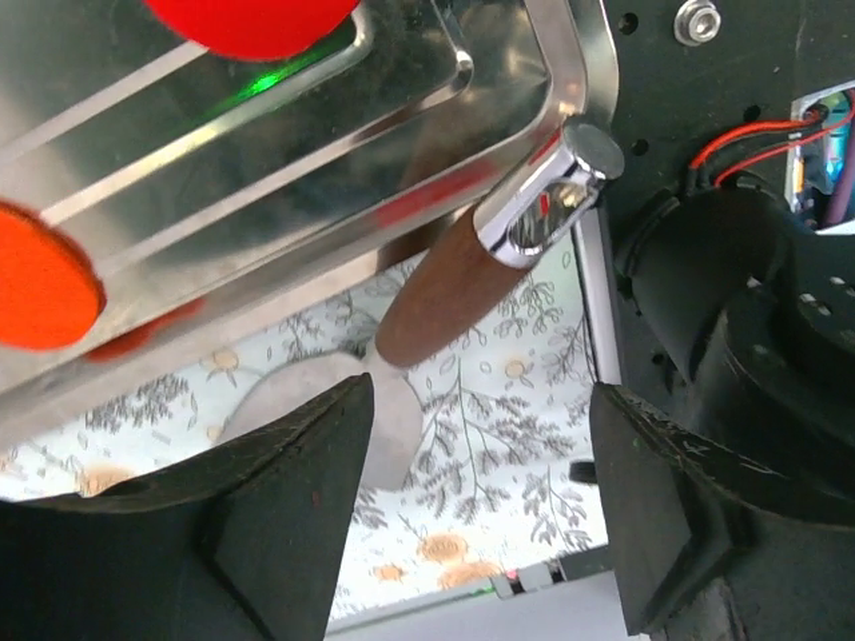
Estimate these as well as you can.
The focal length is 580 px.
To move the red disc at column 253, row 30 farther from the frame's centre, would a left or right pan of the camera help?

Right

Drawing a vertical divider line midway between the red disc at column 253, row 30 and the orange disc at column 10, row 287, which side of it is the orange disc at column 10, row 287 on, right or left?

Left

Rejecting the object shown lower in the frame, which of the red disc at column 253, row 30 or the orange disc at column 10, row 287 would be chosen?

The red disc

